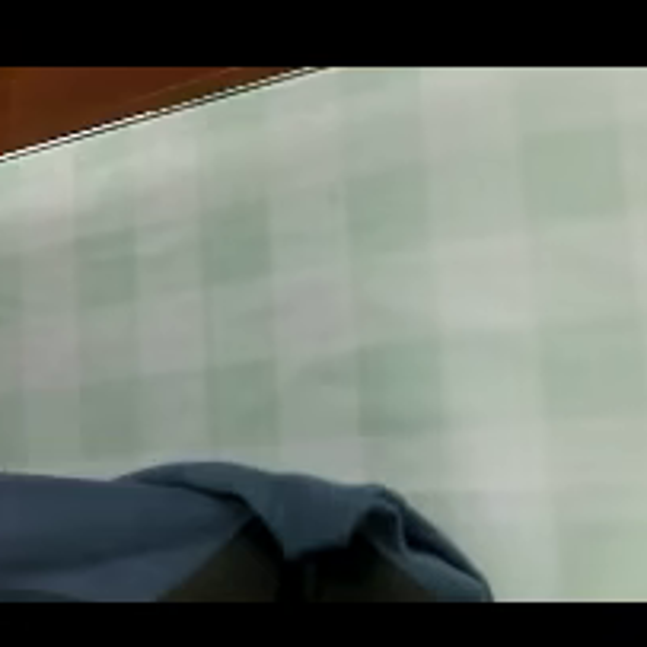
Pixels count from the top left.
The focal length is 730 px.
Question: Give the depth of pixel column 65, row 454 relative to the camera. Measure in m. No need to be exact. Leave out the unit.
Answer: 0.39

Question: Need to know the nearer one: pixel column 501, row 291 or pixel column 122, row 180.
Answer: pixel column 501, row 291

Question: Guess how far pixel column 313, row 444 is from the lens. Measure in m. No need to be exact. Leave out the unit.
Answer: 0.34

